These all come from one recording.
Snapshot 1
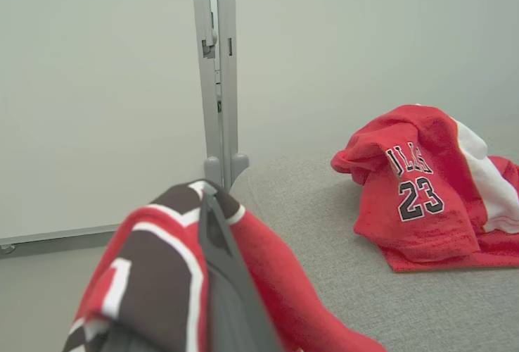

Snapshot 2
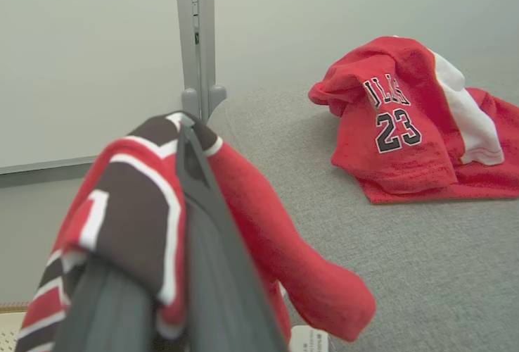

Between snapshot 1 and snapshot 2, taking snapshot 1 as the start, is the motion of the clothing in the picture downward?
no
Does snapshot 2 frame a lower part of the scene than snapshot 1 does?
yes
